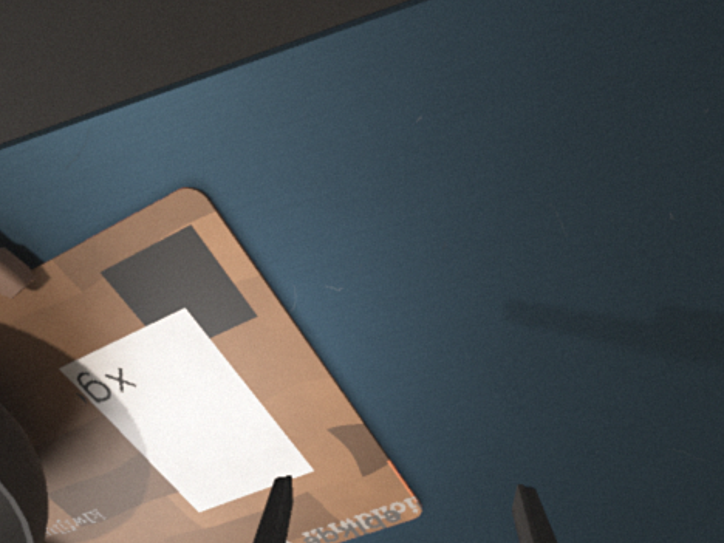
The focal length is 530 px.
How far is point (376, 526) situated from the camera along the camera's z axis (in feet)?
1.109

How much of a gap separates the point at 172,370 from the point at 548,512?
0.798 ft

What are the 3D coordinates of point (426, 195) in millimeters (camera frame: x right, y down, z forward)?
(29, -34, 237)

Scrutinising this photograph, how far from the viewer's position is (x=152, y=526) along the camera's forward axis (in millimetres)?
347

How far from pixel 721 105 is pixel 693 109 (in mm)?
11

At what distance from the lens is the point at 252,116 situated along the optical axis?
22.4 cm

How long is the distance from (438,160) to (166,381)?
187 millimetres

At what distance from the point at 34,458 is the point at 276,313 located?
148 millimetres

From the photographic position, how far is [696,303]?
0.256 m

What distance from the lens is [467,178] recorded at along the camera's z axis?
0.762 ft

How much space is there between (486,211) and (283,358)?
0.421ft

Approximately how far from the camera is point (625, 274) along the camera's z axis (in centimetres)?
25.0

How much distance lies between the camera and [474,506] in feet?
1.080

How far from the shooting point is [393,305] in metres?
0.264

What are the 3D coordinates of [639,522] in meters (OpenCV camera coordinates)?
(0.175, 0.157, 0.329)

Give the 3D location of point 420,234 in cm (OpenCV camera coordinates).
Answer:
(2.7, -1.7, 24.5)

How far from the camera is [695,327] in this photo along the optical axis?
10.31 inches

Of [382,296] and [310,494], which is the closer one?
[382,296]

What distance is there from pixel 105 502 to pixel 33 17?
0.995 metres
